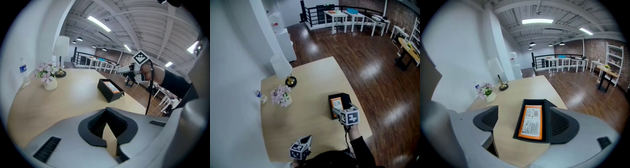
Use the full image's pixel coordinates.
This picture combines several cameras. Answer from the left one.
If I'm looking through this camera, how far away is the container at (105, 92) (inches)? About 14.9 in
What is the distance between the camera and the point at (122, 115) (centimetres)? About 7.0 cm
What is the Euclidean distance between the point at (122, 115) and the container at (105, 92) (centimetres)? About 30.9 cm
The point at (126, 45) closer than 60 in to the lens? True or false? False
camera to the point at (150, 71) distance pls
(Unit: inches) About 6.7 in
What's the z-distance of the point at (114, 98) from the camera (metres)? About 0.366 m
